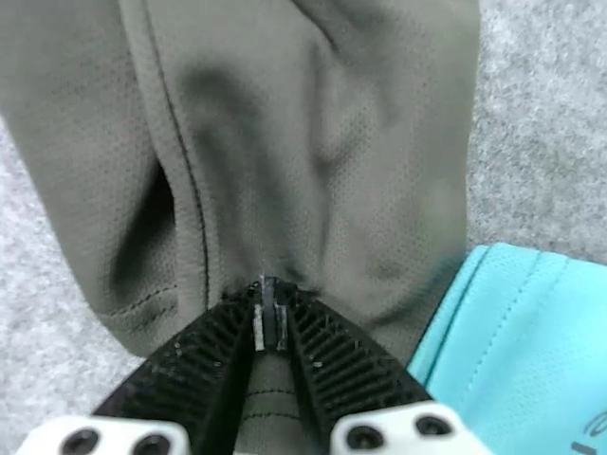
Let me know the depth of the point at x=236, y=131. (in inches)

4.9

Give the 3D distance separating the point at x=15, y=172 and the point at x=262, y=100. (in inches)

3.5

Estimate the camera's range to the point at x=15, y=172. (in inches)

5.7

Estimate the distance from the camera to the point at x=83, y=162. (in inches)

4.8

